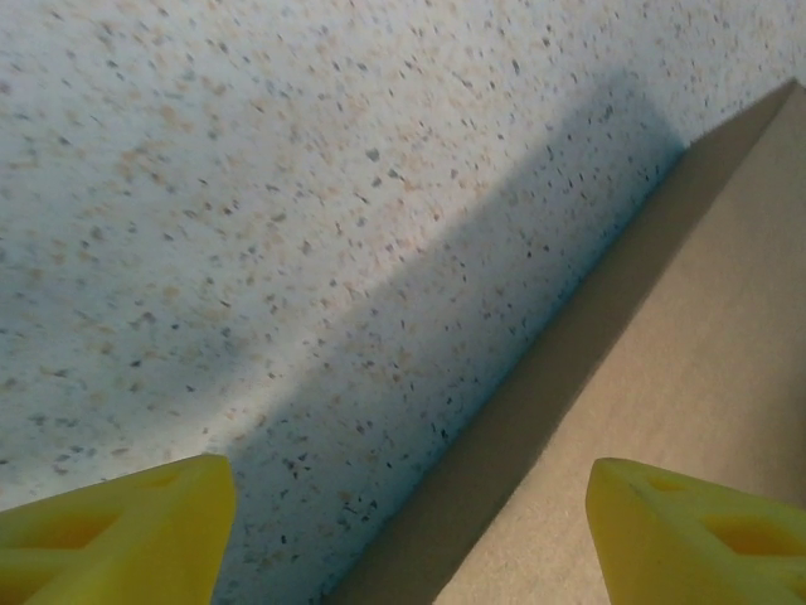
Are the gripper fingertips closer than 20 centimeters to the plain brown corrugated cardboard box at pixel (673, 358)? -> yes
